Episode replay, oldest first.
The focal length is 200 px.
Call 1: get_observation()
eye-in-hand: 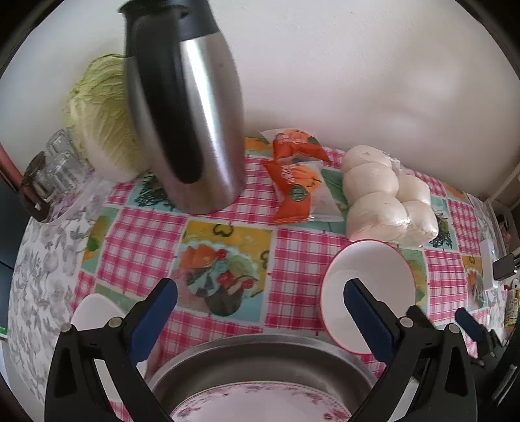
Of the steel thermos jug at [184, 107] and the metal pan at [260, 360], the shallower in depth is the steel thermos jug.
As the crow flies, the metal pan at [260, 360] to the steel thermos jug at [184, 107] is 0.20m.
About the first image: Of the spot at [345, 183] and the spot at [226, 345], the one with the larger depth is the spot at [345, 183].
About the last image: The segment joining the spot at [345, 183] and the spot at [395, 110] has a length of 0.20m.
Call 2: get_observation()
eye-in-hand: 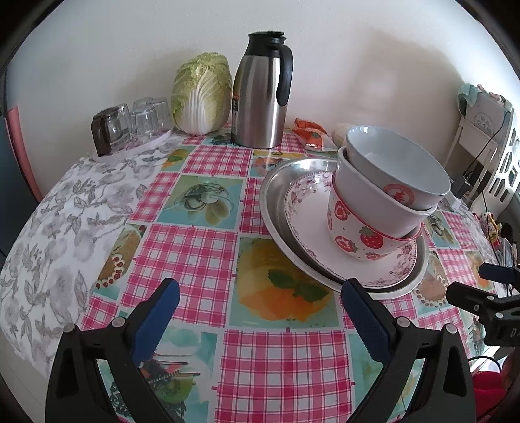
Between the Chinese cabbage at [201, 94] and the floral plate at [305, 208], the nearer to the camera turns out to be the floral plate.
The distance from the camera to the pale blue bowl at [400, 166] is 0.17m.
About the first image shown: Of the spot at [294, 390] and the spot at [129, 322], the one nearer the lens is the spot at [129, 322].
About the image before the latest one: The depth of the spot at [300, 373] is 0.14m.
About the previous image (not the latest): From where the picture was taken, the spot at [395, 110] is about 0.26m away.
